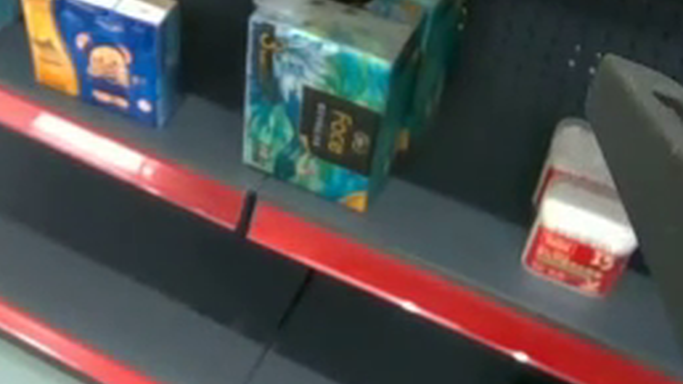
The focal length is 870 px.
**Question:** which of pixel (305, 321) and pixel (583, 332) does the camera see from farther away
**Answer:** Pixel (305, 321)

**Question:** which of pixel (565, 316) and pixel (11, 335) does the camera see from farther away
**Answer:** Pixel (11, 335)

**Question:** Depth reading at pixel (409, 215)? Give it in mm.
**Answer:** 843 millimetres

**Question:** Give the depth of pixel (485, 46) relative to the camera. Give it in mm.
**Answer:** 914 millimetres

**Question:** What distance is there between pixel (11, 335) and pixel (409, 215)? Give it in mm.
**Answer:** 625 millimetres

